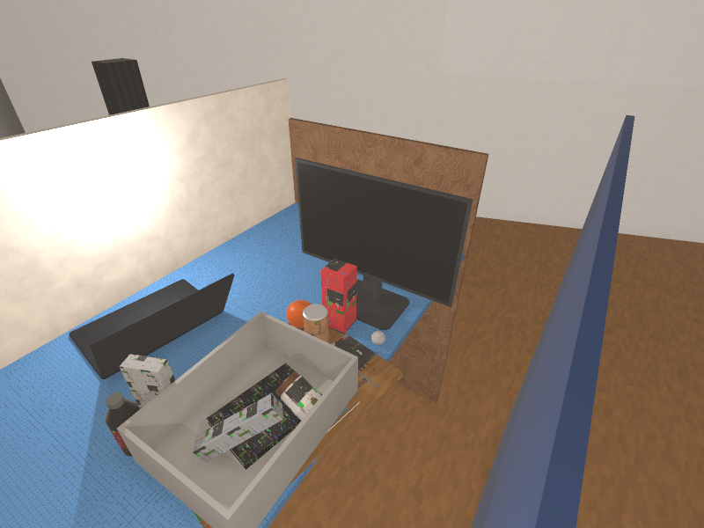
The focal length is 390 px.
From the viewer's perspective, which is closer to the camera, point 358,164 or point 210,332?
point 210,332

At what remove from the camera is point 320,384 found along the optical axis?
976 millimetres

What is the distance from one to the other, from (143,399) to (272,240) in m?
0.82

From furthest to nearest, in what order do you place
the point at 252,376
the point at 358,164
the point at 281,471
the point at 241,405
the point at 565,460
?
the point at 358,164
the point at 252,376
the point at 241,405
the point at 281,471
the point at 565,460

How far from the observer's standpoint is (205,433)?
2.659 ft

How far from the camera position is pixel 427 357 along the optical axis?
6.147 feet

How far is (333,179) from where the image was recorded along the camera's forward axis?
107.3 cm

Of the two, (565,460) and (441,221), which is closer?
(565,460)

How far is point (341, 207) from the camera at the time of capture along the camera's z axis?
1105mm

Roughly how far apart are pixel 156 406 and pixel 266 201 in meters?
1.05

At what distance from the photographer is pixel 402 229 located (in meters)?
1.03

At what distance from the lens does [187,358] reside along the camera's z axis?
3.447 feet

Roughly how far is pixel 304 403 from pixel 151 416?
12.31 inches

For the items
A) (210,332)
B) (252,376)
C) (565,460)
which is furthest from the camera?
(210,332)

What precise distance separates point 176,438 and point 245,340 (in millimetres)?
261

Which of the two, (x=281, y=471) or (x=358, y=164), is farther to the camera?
(x=358, y=164)

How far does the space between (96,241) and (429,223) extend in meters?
0.95

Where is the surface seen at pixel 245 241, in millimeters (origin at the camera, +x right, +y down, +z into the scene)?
(-425, -90, 1558)

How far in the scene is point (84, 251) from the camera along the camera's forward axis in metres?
1.10

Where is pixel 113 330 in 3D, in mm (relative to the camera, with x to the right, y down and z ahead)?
(-686, 192, 1121)

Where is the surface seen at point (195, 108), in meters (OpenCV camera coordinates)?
(-0.507, -0.504, 1.261)

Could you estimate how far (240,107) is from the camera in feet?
4.63

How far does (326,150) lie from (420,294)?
0.81 m
